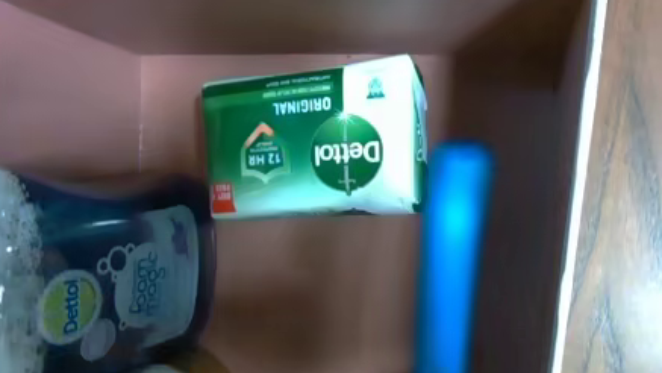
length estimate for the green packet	3.4 in
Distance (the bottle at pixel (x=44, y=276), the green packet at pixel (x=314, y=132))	3.9 in
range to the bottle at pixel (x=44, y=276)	5.7 in
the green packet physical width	2.1 in
